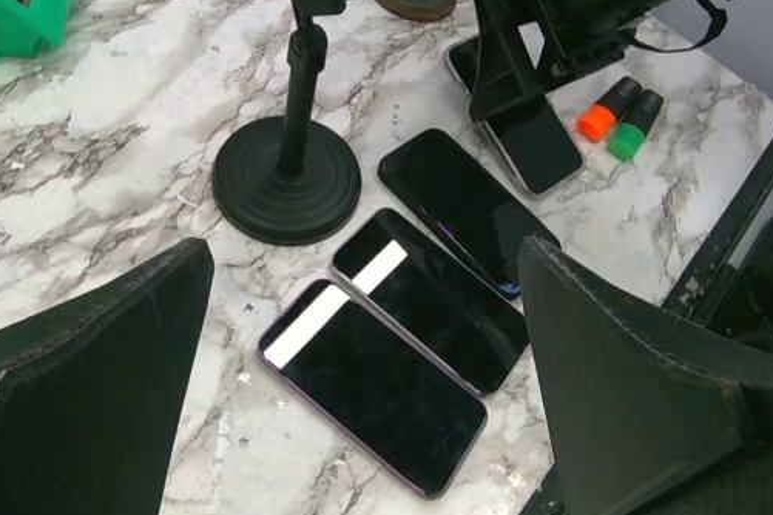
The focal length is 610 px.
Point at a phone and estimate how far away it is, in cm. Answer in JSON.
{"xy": [403, 407], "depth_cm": 38.0}
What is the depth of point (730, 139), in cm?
62.1
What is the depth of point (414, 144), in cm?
50.3
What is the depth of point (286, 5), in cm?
58.2
